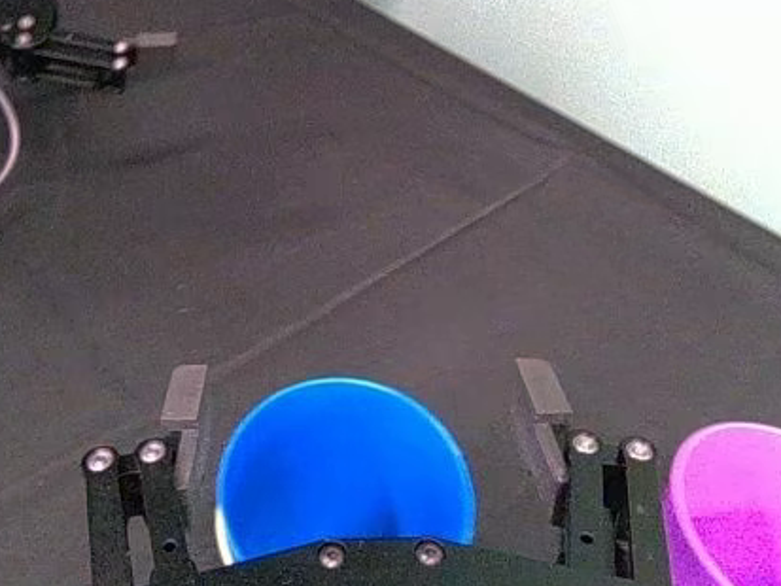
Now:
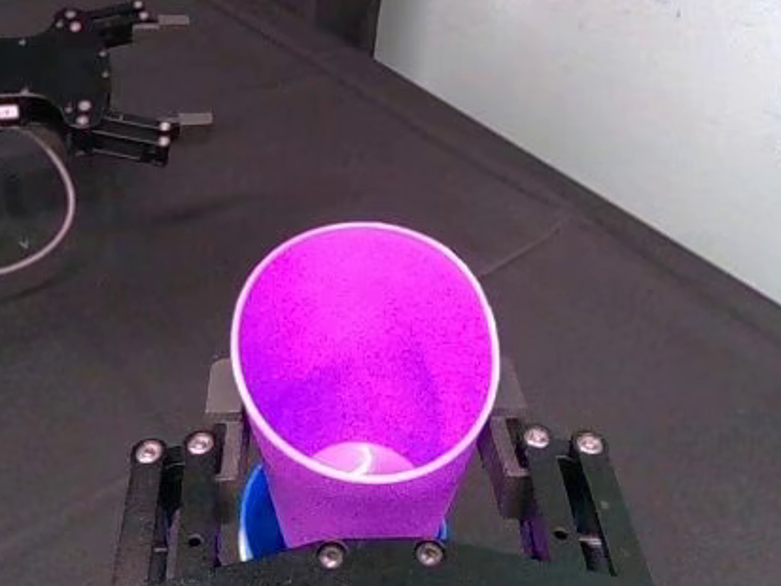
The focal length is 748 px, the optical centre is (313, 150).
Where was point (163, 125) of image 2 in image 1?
[119, 46]
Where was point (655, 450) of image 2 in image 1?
[674, 402]
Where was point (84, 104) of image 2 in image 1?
[25, 21]
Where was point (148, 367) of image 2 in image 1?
[106, 323]
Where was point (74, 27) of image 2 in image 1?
out of view
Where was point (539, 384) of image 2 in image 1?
[545, 334]
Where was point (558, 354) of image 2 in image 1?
[564, 301]
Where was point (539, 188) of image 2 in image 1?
[533, 127]
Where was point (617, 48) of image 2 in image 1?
out of view
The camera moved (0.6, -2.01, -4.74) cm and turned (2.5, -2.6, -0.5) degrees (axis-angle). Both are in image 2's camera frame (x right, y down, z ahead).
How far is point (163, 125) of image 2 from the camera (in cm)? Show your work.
Same point in image 1: (119, 46)
Lens distortion: small
With the camera's turn undone = (119, 46) rotated by (-2.5, 2.6, 0.5) degrees = (156, 79)
Shift in y = 79 − 125 = -46 px
Pixels from centre = 79 − 150 = -71 px
Depth = (focal length × move down − pixels from centre × move ahead) / shift = (748 × (-2.01) − (-71) × (-4.74)) / (-46) = (-1503.48 − 336.54) / (-46) = -1840.02 / (-46) = 40.0 cm
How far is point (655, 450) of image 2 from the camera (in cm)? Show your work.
Same point in image 1: (674, 402)
Lens distortion: small
With the camera's turn undone = (674, 402) rotated by (-2.5, 2.6, 0.5) degrees = (721, 449)
Shift in x = 721 − 655 = 66 px
Pixels from centre = 721 − 313 = 408 px
Depth = (focal length × move right − pixels from centre × move ahead) / shift = (748 × 0.6 − 408 × (-4.74)) / 66 = (448.8 − (-1933.92)) / 66 = 2382.72 / 66 = 36.1 cm
